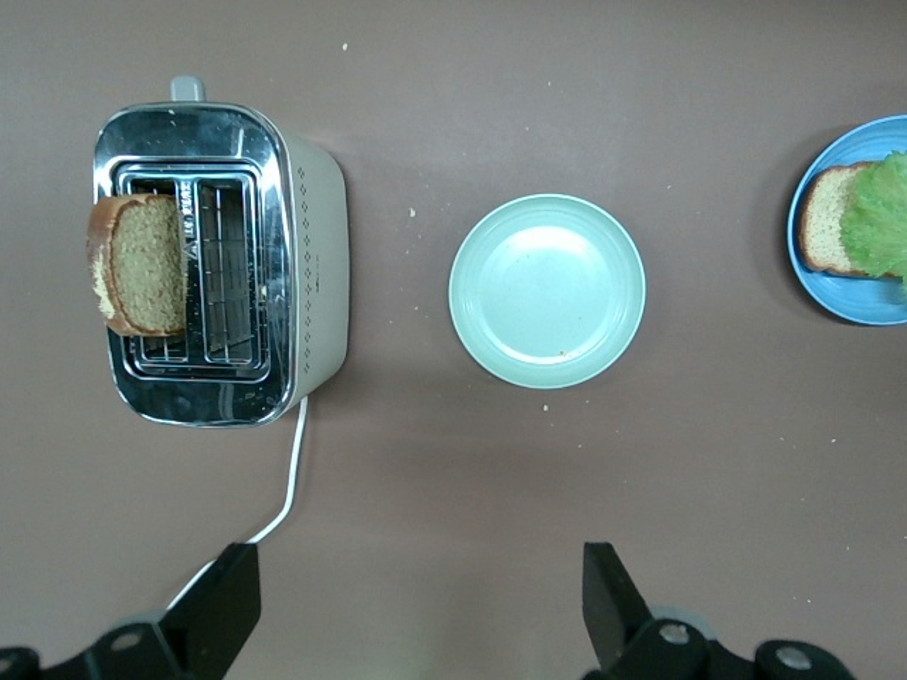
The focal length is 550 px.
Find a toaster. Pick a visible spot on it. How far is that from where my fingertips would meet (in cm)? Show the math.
Where the fingertips would meet: at (423, 553), depth ~ 16.4 cm
Toaster: at (260, 194), depth ~ 40.5 cm
Ahead = object depth - fingertip depth = 40.5 - 16.4 = 24.1 cm
Right of the fingertips ~ -13.6 cm
Down from the fingertips ~ -17.5 cm
Total distance = sqrt(ahead**2 + right**2 + down**2) = sqrt(24.1**2 + (-13.6)**2 + (-17.5)**2) = 32.7 cm
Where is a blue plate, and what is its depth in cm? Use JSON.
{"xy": [860, 301], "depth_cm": 55.6}
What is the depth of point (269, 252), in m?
0.412
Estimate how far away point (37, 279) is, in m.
0.615
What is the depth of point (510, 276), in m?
0.575
